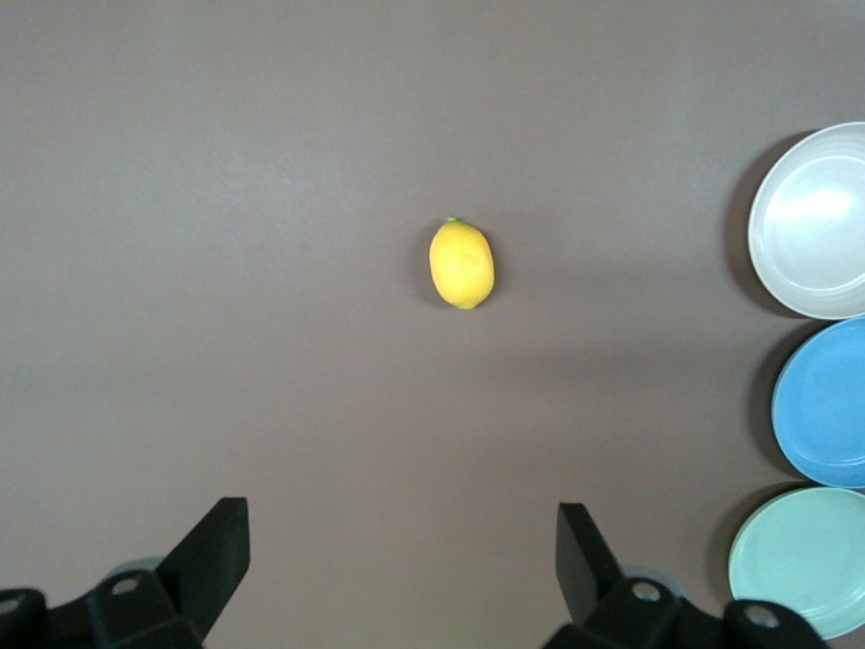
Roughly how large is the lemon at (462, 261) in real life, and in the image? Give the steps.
Real size ≈ 8.6 cm
Opposite edges: (462, 222), (462, 308)
Size in the image = 308 − 222 = 86 px
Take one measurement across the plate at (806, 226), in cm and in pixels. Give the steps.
Real size ≈ 17.8 cm
Opposite edges: (806, 138), (806, 314)
Size in the image = 314 − 138 = 176 px
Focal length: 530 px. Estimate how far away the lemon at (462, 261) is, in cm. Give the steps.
Distance from the camera = focal length × real size / size in the image = 530 × 8.6 / 86 = 53.0 cm
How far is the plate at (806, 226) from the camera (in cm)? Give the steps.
Distance from the camera = focal length × real size / size in the image = 530 × 17.8 / 176 = 53.6 cm
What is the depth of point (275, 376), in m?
0.58
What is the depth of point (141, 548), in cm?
62.2
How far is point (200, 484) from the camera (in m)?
0.61
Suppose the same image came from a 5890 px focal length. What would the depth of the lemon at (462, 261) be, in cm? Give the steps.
Distance from the camera = focal length × real size / size in the image = 5890 × 8.6 / 86 = 589.0 cm
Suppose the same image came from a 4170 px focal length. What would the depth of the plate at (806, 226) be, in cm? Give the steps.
Distance from the camera = focal length × real size / size in the image = 4170 × 17.8 / 176 = 421.7 cm
